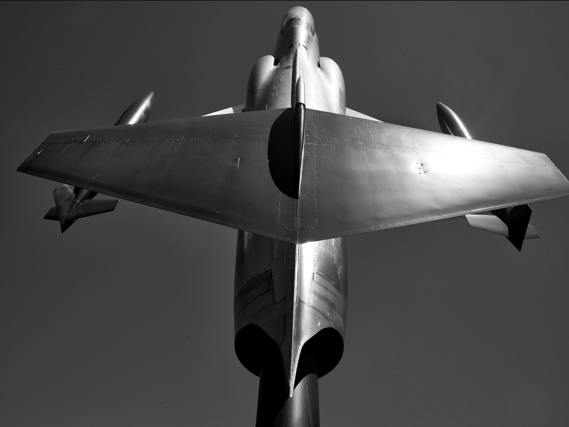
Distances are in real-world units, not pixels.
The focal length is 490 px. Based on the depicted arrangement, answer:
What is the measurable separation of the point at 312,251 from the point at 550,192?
4.60 m

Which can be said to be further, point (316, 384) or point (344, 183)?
point (316, 384)

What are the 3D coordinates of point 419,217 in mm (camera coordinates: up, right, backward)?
(-64, 1949, -7117)

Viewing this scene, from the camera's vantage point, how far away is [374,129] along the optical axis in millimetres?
8369

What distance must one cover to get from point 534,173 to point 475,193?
4.30 ft

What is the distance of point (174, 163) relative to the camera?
25.4 feet

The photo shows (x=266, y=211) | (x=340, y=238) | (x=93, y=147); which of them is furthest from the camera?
(x=340, y=238)

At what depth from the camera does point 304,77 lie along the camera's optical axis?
14563 millimetres

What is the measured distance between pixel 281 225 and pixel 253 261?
14.1 feet

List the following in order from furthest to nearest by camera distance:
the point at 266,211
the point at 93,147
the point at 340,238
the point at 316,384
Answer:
the point at 340,238
the point at 316,384
the point at 93,147
the point at 266,211

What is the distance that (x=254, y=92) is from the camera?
1524cm

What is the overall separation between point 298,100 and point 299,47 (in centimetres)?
936

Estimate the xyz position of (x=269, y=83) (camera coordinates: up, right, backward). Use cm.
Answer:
(399, -46, -1519)

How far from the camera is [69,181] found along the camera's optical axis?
747cm

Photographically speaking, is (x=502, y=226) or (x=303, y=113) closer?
(x=303, y=113)

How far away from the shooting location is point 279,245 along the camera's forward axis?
10.3 metres

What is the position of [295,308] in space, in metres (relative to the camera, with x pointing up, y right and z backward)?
(-1.72, 0.19, -8.97)

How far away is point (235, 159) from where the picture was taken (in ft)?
25.4

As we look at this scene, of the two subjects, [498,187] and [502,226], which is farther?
[502,226]

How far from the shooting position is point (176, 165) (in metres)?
7.72

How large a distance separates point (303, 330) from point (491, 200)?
158 inches

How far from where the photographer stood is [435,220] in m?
7.13

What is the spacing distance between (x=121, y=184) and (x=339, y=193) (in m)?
3.27
